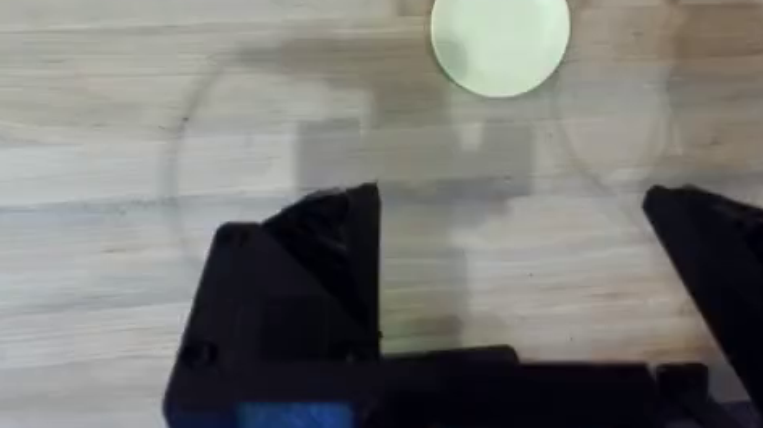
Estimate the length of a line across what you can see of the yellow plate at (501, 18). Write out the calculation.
Real size ≈ 11.4 cm
Opposite edges: (432, 25), (569, 25)
Size in pixels = 569 - 432 = 137 px
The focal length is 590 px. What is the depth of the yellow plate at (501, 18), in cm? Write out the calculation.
Depth = focal length × real size / size in pixels = 590 × 11.4 / 137 = 49.1 cm
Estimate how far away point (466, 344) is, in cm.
51.6
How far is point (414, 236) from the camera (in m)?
0.50
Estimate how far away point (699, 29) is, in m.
0.50
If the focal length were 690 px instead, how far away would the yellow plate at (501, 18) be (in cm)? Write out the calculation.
Depth = focal length × real size / size in pixels = 690 × 11.4 / 137 = 57.4 cm
